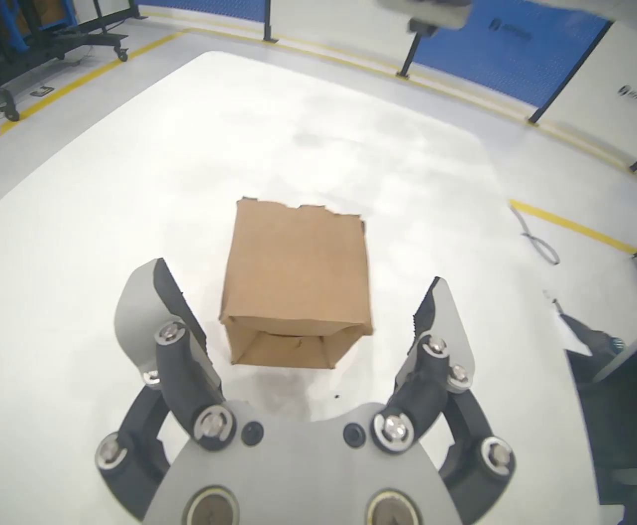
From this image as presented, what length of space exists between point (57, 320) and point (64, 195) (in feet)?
0.45

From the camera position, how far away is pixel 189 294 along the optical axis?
188mm

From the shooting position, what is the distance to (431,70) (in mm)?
2266

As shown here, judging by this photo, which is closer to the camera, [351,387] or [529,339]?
[351,387]

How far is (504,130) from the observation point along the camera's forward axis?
82.17 inches

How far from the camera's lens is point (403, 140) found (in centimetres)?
39.9

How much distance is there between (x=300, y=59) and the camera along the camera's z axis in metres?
2.20

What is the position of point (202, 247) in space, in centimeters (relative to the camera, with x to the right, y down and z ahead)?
(-9.2, -1.8, 21.5)

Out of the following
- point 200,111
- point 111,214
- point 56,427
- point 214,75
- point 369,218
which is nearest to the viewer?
point 56,427

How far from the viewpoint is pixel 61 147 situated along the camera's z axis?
108.6 centimetres

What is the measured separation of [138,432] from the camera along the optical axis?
2.57 inches

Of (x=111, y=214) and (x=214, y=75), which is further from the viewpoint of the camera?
(x=214, y=75)

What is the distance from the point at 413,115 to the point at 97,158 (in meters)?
0.53

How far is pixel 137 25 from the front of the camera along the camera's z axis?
2.17 m

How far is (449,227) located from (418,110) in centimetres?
226.4

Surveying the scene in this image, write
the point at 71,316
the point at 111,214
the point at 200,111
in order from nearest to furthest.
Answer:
1. the point at 71,316
2. the point at 111,214
3. the point at 200,111

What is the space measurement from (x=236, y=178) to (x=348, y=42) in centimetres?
290.2

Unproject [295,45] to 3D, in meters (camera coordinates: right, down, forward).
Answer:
(-0.087, -2.271, 2.329)

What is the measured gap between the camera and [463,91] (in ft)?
7.66

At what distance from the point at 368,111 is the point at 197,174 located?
347 millimetres

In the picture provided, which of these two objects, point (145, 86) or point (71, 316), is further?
point (145, 86)

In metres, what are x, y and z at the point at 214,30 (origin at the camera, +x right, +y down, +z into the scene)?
(-0.943, -2.485, 2.321)

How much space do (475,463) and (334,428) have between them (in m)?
0.04
